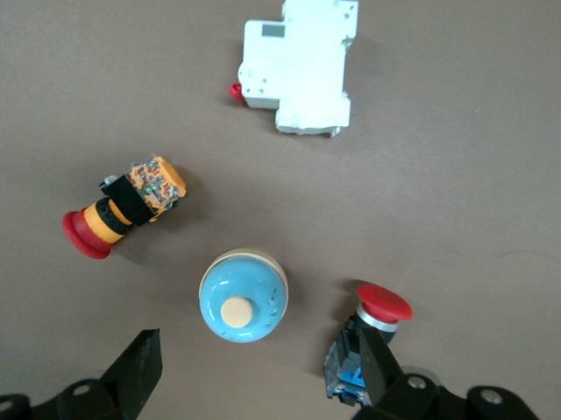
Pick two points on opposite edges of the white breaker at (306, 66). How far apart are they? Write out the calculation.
Actual size ≈ 6.0 cm
Edge pixels: (242, 61), (344, 69)
Apparent size = √((344 − 242)² + (69 − 61)²) = 102 px
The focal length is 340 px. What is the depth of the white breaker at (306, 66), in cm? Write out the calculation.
Distance = focal length × actual size / apparent size = 340 × 6.0 / 102 = 20.0 cm
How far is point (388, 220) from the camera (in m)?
0.246
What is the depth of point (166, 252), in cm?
25.0
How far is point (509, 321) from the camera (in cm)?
25.5
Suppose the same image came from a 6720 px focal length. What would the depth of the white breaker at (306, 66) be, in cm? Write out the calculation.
Distance = focal length × actual size / apparent size = 6720 × 6.0 / 102 = 395.3 cm
